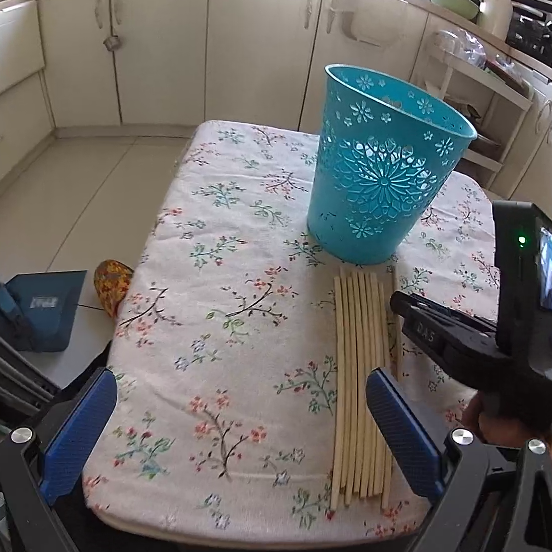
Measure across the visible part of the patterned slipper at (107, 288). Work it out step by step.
True span ≈ 11.6 cm
Opposite edges: (100, 305), (120, 261)
Span in the image = √((120 − 100)² + (305 − 261)²) = 48 px
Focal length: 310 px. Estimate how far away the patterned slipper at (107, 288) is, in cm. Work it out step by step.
Distance from the camera = focal length × true span ÷ span in the image = 310 × 11.6 ÷ 48 = 74.9 cm
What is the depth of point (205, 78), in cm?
96.5
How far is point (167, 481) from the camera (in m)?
0.16
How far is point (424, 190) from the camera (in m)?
0.20
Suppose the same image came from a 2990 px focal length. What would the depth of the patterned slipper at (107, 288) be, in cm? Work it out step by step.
Distance from the camera = focal length × true span ÷ span in the image = 2990 × 11.6 ÷ 48 = 722.6 cm
